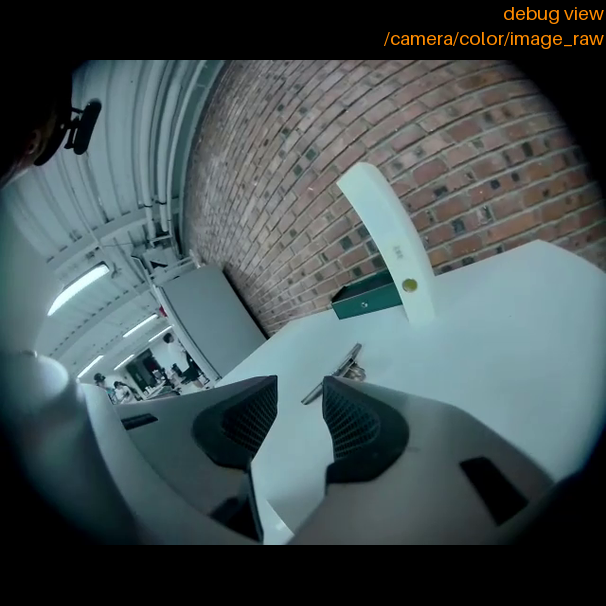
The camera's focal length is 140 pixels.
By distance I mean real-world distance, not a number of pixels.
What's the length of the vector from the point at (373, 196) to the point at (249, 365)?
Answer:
734 millimeters
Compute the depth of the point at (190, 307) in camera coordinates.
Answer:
911 millimeters
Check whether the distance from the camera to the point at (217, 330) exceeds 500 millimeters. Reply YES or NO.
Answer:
YES
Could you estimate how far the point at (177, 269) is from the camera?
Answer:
1348 millimeters
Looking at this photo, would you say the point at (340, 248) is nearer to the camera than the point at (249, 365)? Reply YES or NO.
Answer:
YES
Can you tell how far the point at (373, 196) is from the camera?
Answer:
193 millimeters
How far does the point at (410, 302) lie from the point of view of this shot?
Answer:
242 millimeters
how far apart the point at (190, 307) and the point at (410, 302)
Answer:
1232 millimeters
